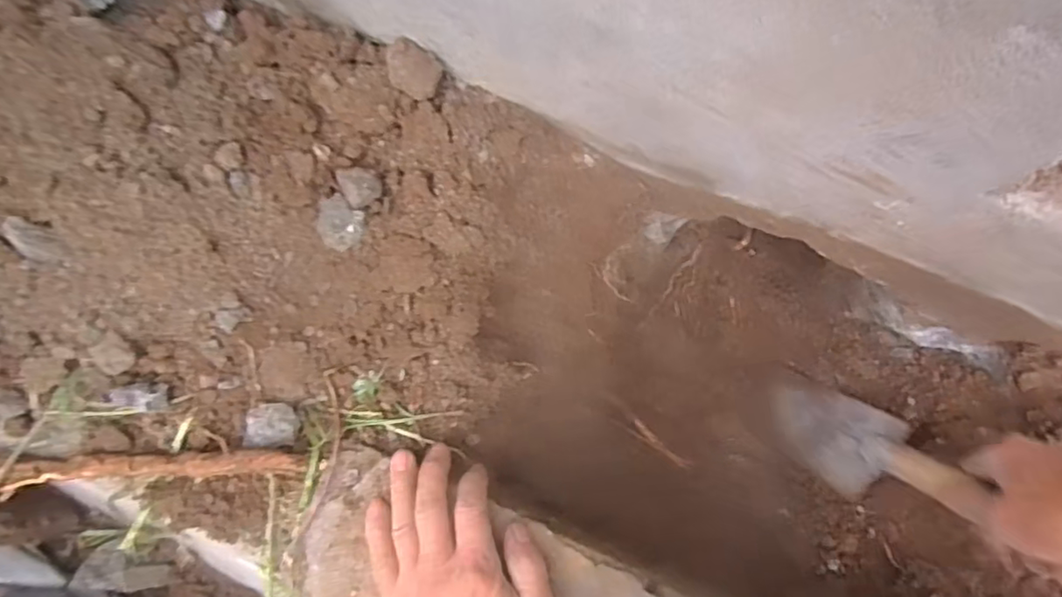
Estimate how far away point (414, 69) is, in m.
0.40
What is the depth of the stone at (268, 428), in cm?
43.2
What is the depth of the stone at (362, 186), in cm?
42.1
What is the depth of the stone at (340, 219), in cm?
42.8
